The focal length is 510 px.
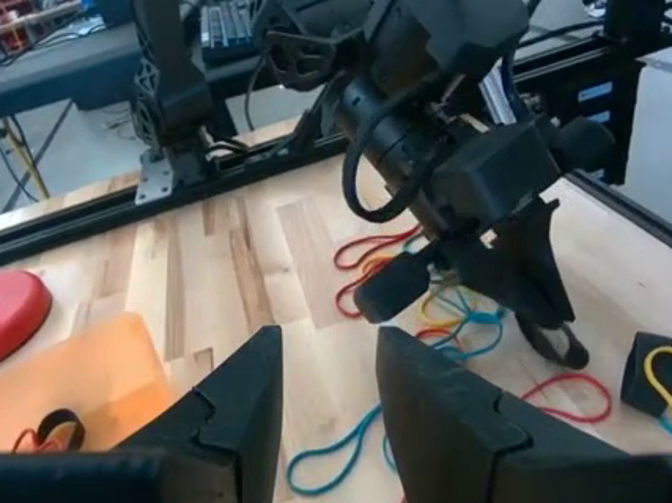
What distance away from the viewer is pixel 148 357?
1.389 feet

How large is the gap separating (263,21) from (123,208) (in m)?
0.386

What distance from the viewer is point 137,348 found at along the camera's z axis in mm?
434

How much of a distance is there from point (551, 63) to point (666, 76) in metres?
2.149

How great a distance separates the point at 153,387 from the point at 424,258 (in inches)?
9.36

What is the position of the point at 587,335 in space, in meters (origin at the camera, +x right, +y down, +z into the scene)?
(0.168, 0.057, 0.359)

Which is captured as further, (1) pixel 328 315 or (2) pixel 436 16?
(1) pixel 328 315

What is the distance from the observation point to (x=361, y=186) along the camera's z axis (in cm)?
58.8

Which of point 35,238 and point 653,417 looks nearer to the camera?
point 653,417

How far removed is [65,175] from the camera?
3026 millimetres

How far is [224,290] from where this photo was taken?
0.482 meters

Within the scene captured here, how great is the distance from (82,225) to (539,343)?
1.788 feet

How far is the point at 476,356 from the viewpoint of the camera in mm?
363

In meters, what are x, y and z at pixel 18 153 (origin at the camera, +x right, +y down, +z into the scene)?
(-0.749, -0.232, 1.127)

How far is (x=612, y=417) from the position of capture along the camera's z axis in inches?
12.09

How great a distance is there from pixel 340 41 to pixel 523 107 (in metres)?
0.437

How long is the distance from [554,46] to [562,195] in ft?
1.135

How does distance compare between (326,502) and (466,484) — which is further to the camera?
(326,502)

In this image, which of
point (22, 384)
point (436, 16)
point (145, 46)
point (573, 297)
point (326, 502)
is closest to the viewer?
point (436, 16)

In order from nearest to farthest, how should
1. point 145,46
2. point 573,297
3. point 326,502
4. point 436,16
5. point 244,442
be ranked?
point 244,442, point 436,16, point 326,502, point 573,297, point 145,46

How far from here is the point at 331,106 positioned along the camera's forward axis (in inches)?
13.86

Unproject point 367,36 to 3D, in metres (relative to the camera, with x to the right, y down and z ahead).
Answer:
(0.018, -0.129, 0.310)

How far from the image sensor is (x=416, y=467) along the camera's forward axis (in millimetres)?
84
